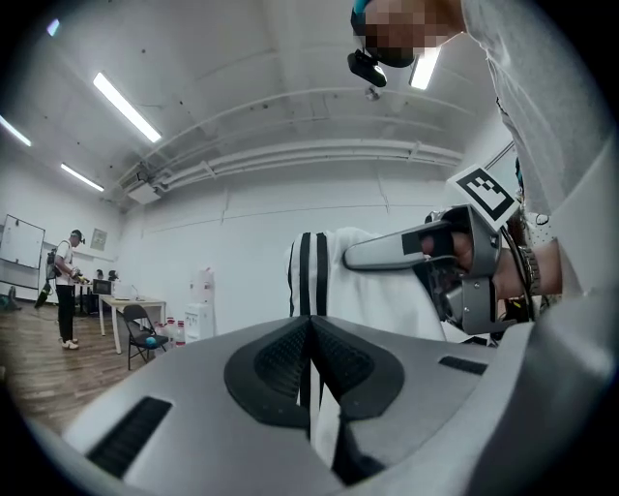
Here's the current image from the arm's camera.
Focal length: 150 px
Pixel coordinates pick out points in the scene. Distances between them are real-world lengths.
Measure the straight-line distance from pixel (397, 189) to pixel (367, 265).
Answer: roughly 238.4 cm
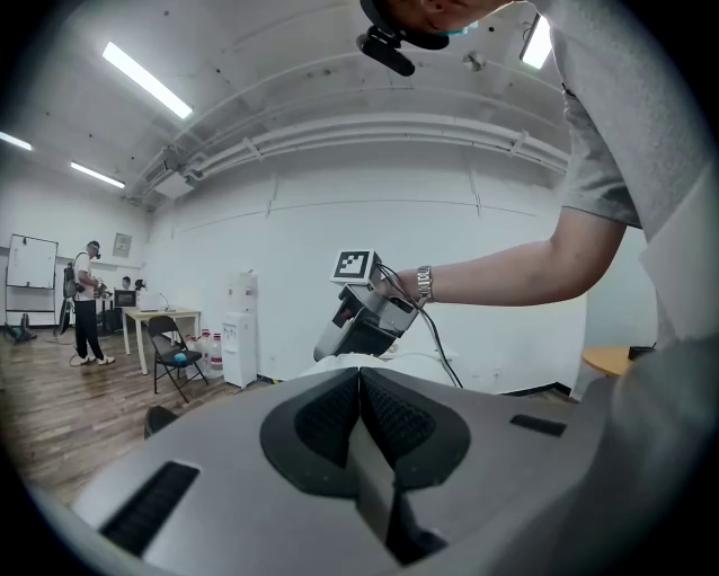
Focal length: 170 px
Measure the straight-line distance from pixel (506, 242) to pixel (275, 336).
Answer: roughly 279.0 cm
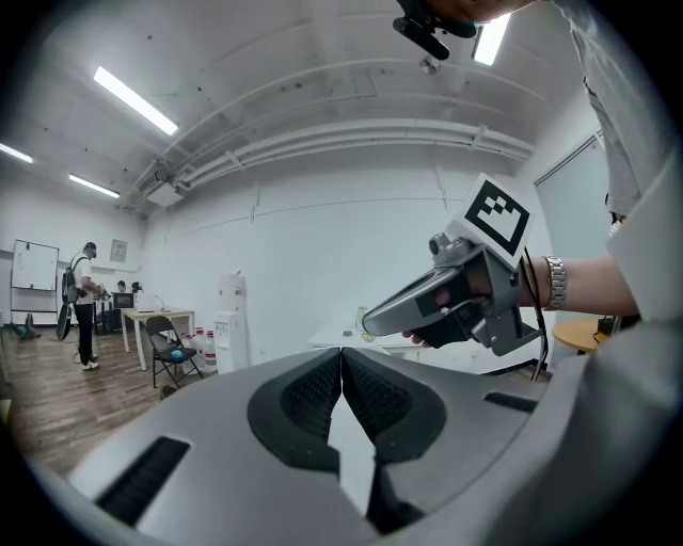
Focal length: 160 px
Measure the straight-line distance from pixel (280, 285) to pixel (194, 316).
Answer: roughly 178.6 cm
